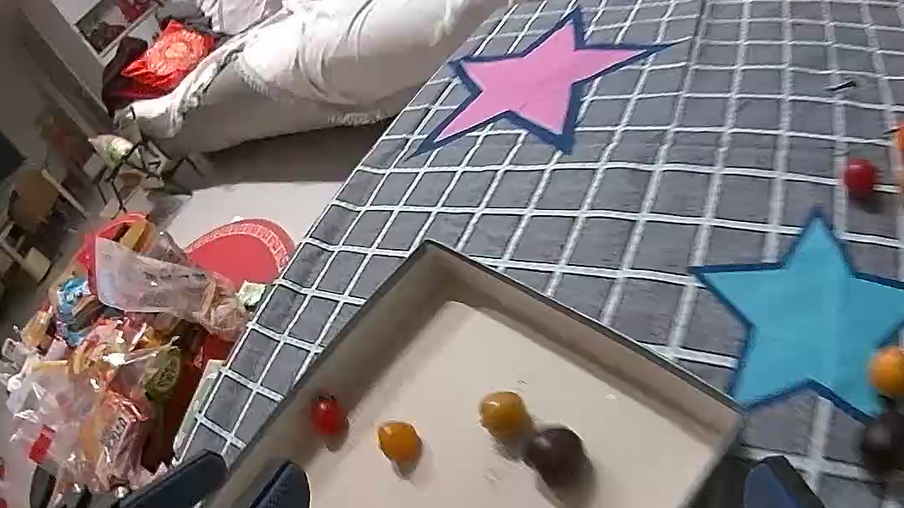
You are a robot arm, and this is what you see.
From the camera's view, which side of the blue star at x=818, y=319 faces away from the dark round fruit at x=554, y=453, right or left, so a sideways reach there won't hit the dark round fruit at x=554, y=453?
Answer: right
After turning the printed photo 180 degrees, which side of the blue star is the dark round fruit at x=554, y=453 on, right or left?
Answer: right
Which side edge of the frame is the grey grid cloth at x=690, y=113 closest to: right or left?
Answer: right
